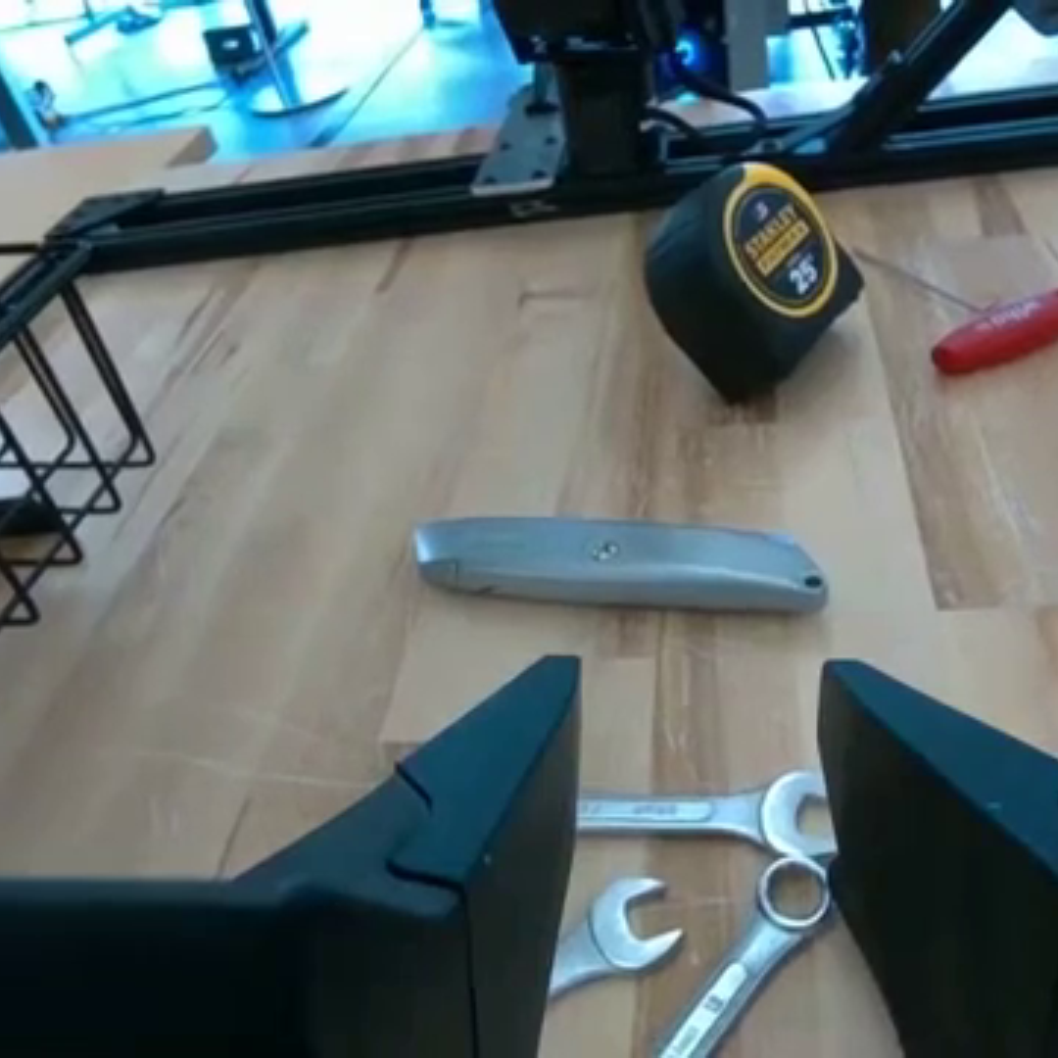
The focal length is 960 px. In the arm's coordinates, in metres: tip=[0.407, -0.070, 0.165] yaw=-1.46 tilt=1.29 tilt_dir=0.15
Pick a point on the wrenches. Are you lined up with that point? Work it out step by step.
Wrenches: at (762, 947)
Spot straight below the gripper: below the image
Gap right in the image: about 0.006 m
Gap up in the image: about 0.052 m
Image right, in the arm's axes = (cos(yaw), sin(yaw)) = (cos(-1.46), sin(-1.46)) = (0.111, -0.994)
Image up, in the arm's axes = (-sin(yaw), cos(yaw)) = (0.994, 0.111)
Move = gap right * image right + gap up * image up = 0.006 * (0.111, -0.994) + 0.052 * (0.994, 0.111) = (0.052, 0.000) m
New position = tip + move = (0.407, -0.070) + (0.052, 0.000) = (0.459, -0.070) m
Distance to move = sqrt(0.052^2 + 0.000^2) = 0.052 m
Lined up (within 0.02 m)? 0.052 >= 0.02, so no
